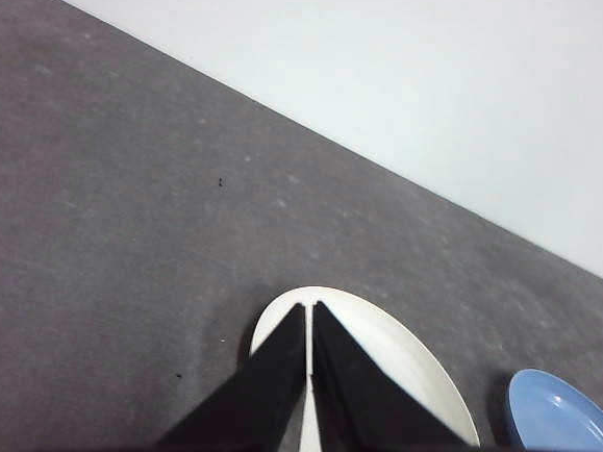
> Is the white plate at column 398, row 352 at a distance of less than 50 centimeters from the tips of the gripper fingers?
yes
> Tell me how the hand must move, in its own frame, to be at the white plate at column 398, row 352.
right by 8.0 centimeters, down by 20.9 centimeters, forward by 25.3 centimeters
